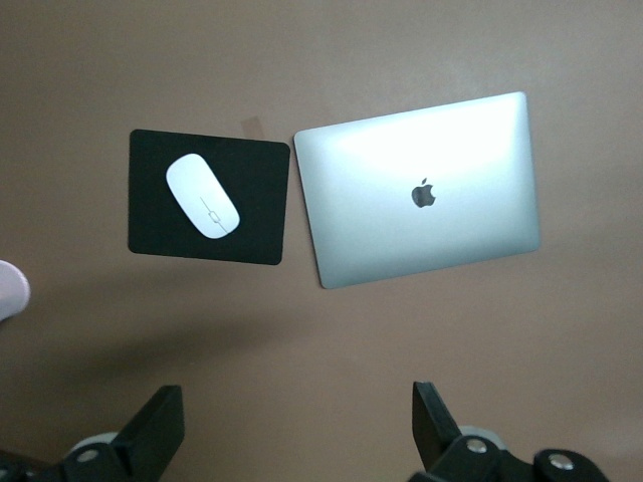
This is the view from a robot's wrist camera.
Figure out the distance from the fingertips to the laptop. Use centimeters.

39.7 cm

